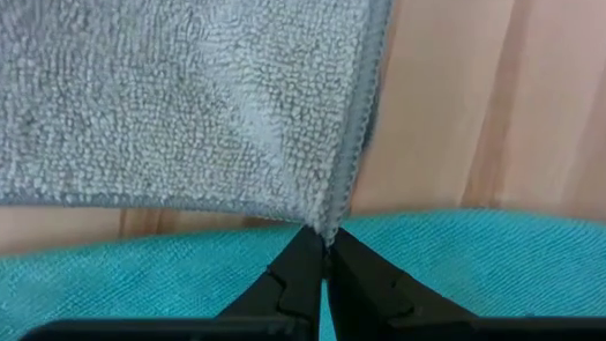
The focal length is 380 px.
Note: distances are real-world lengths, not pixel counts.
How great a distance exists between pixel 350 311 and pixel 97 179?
9.5 centimetres

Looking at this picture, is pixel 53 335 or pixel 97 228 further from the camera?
pixel 97 228

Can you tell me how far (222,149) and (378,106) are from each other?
2.31 inches

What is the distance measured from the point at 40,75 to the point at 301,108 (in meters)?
0.08

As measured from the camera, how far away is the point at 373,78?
0.435ft

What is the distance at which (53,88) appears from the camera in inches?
4.52

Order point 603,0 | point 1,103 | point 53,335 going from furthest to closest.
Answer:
1. point 603,0
2. point 1,103
3. point 53,335

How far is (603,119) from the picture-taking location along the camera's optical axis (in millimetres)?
158

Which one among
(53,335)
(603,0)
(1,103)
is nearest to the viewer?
(53,335)

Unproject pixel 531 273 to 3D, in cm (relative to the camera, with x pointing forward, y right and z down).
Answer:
(15.9, 9.6, 4.3)

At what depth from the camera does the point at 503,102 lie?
14.8cm

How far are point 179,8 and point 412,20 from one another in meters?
0.08

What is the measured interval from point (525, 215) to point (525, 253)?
1.6 cm

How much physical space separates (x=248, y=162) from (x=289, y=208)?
22mm

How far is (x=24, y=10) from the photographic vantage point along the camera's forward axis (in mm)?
109

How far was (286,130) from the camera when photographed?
0.13m

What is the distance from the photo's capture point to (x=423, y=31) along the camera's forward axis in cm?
13.6

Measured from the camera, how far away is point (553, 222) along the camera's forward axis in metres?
0.16

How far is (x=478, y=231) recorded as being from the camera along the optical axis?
15.3 cm

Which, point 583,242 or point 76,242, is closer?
point 76,242

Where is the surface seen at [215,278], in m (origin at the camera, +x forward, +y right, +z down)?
(0.129, -0.031, 0.038)

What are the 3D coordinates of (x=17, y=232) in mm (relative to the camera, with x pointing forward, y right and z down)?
(123, -98, 21)
